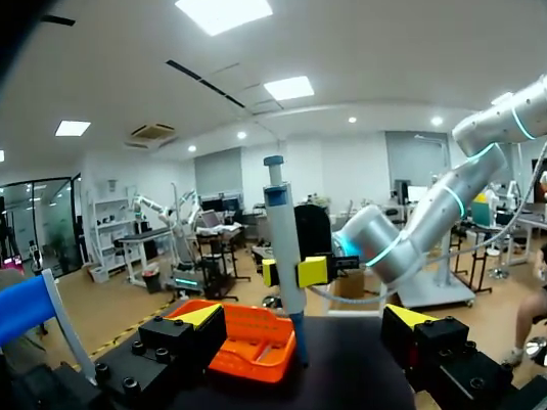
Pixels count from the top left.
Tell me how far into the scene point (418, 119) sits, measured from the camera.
340.7 cm.
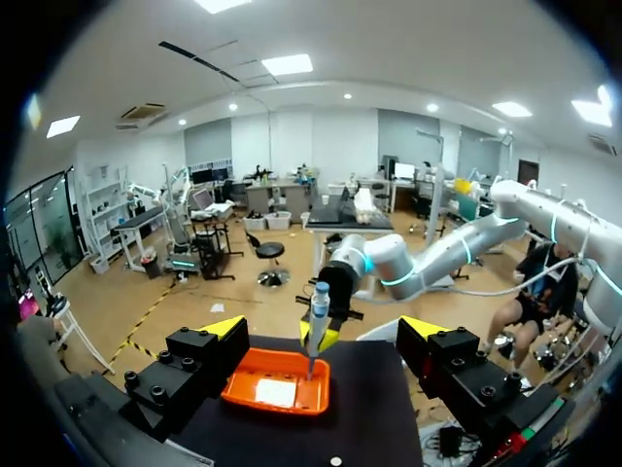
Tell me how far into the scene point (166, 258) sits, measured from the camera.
233.6 cm.
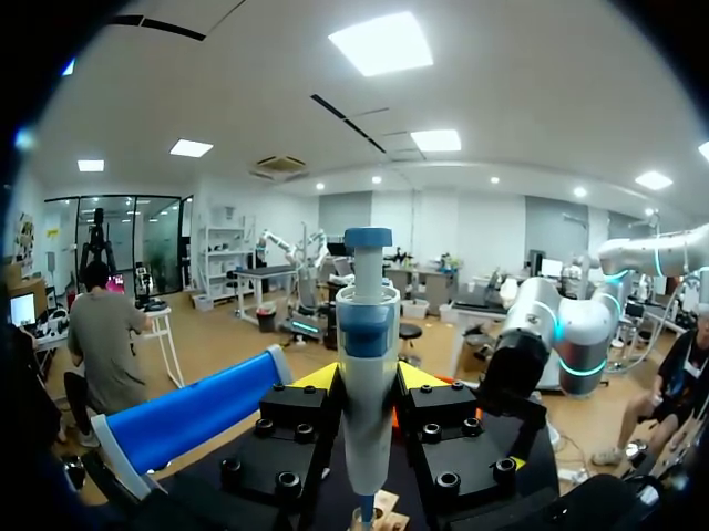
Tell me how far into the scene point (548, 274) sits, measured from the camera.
388.2 cm.
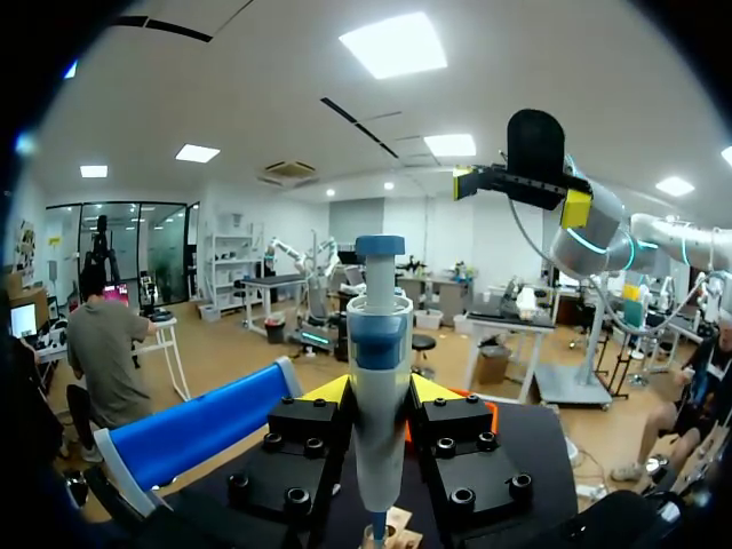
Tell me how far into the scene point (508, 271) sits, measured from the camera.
459.3 cm.
